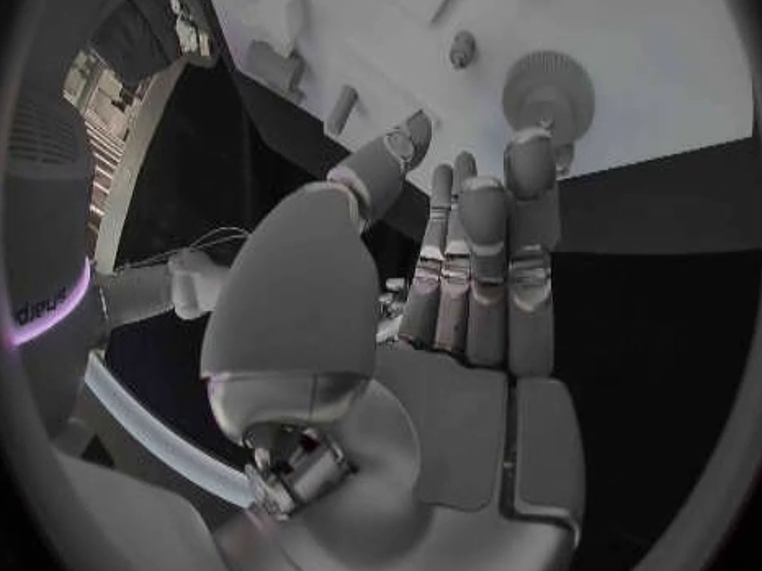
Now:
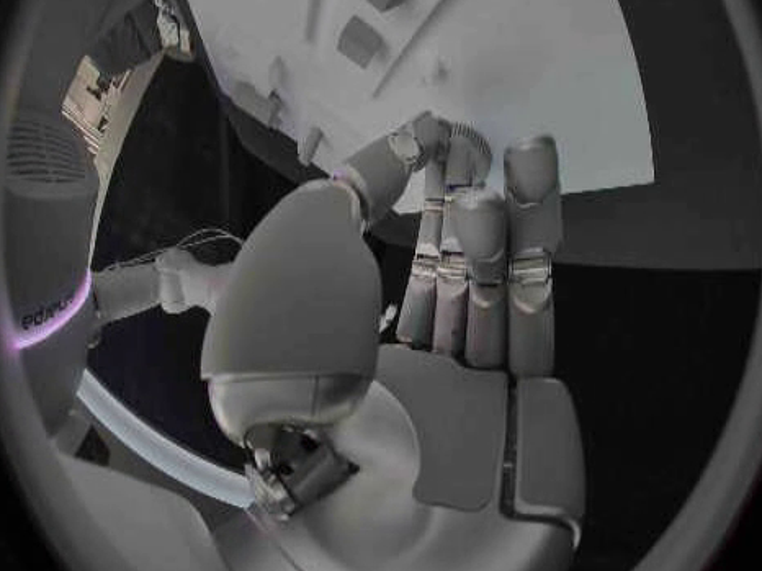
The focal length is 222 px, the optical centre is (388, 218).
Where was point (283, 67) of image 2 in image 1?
[309, 8]
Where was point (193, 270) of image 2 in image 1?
[207, 272]
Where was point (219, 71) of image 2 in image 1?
[232, 37]
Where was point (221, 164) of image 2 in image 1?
[242, 165]
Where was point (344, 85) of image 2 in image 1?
[390, 14]
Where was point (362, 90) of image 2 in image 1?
[416, 16]
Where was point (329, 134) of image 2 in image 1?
[365, 95]
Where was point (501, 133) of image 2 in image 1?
[602, 70]
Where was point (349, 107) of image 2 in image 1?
[394, 49]
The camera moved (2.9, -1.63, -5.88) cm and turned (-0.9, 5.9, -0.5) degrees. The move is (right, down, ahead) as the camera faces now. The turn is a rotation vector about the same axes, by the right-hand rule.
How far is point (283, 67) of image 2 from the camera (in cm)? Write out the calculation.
In image 1: (309, 8)
Lens distortion: too large to triangulate
Estimated depth: about 18.9 cm
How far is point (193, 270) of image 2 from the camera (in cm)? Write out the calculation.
In image 1: (207, 272)
Lens distortion: too large to triangulate
Estimated depth: about 37.2 cm
